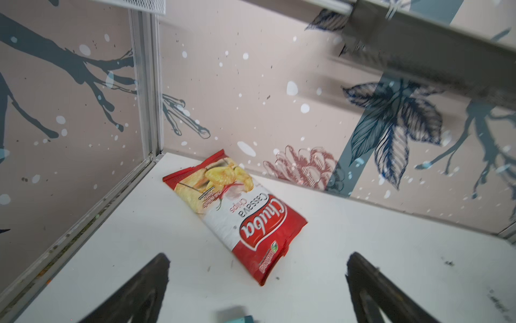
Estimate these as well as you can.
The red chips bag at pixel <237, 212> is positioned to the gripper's left.
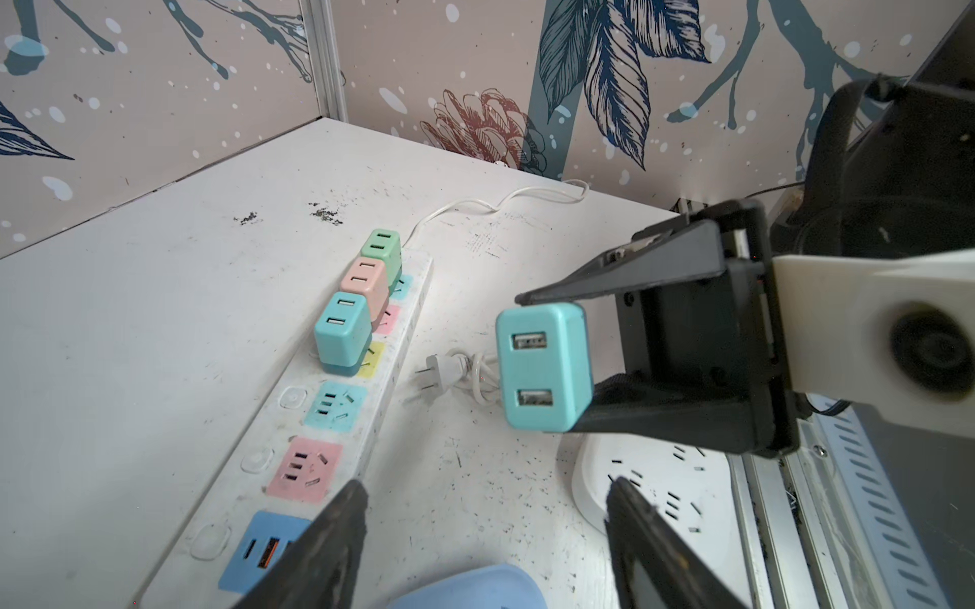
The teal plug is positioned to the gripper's right.
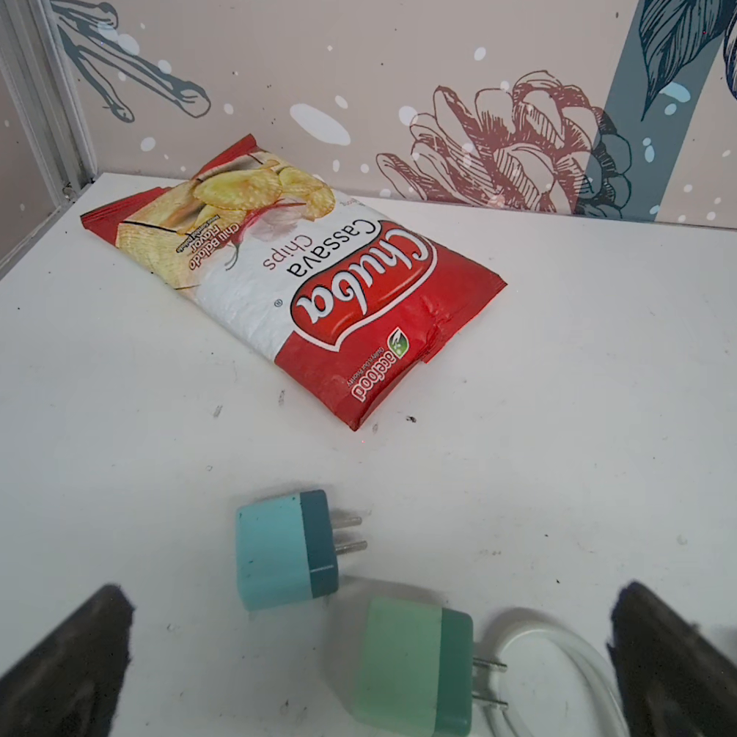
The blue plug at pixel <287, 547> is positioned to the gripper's left.
